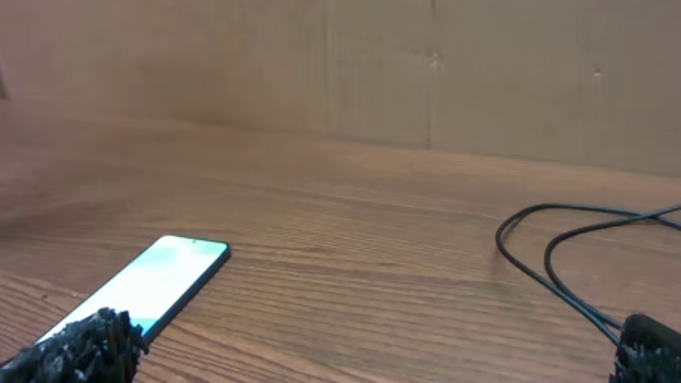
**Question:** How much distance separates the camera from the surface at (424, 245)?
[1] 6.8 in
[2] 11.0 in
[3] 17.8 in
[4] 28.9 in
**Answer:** [3] 17.8 in

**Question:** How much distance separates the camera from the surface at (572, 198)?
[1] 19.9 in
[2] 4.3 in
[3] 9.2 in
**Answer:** [1] 19.9 in

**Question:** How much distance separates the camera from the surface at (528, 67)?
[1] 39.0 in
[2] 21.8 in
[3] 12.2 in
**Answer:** [2] 21.8 in

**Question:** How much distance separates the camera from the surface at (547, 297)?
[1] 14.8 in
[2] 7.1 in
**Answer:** [1] 14.8 in

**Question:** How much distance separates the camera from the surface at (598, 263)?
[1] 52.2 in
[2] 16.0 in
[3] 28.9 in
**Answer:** [2] 16.0 in

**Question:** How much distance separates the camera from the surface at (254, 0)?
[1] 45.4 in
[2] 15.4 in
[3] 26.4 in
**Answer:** [3] 26.4 in

